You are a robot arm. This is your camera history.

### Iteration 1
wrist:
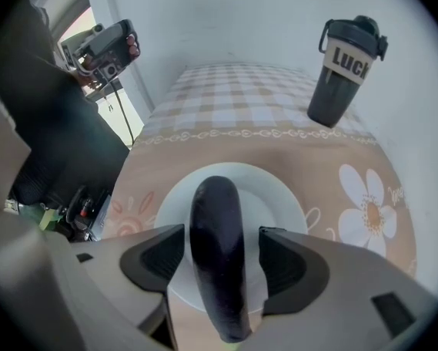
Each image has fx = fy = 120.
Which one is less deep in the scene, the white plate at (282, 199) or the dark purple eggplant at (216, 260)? dark purple eggplant
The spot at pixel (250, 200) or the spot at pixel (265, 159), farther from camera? spot at pixel (265, 159)

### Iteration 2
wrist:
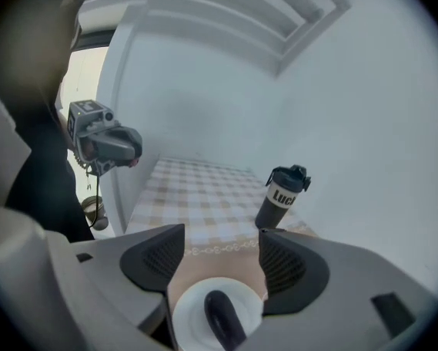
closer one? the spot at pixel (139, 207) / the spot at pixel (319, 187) spot at pixel (139, 207)
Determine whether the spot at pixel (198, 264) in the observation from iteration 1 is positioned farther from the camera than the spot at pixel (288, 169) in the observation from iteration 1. No
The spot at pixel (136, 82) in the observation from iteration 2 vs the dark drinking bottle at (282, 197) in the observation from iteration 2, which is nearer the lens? dark drinking bottle at (282, 197) in the observation from iteration 2
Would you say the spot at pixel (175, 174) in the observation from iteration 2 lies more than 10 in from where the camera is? Yes
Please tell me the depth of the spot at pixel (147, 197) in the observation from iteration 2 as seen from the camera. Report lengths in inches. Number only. 14
